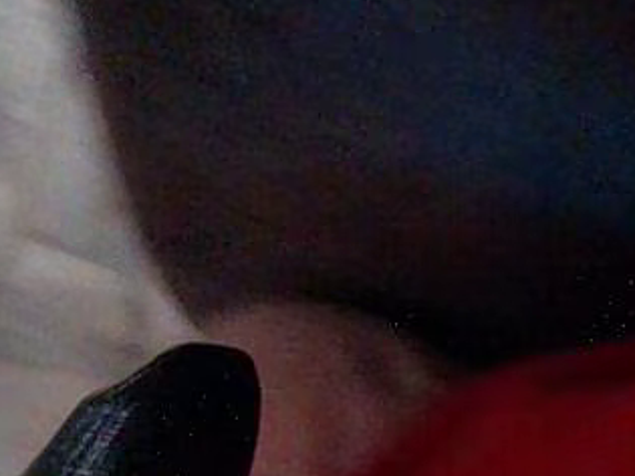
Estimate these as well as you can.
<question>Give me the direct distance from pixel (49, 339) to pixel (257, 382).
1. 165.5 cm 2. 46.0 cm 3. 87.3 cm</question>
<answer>2</answer>
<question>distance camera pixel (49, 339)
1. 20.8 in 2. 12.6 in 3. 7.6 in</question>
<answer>1</answer>
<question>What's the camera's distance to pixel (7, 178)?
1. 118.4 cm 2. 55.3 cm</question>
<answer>2</answer>
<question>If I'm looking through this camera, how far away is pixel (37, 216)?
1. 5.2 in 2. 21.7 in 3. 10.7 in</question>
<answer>2</answer>
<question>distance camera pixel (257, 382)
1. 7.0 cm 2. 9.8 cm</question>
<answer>2</answer>
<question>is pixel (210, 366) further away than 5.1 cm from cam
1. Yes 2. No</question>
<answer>1</answer>
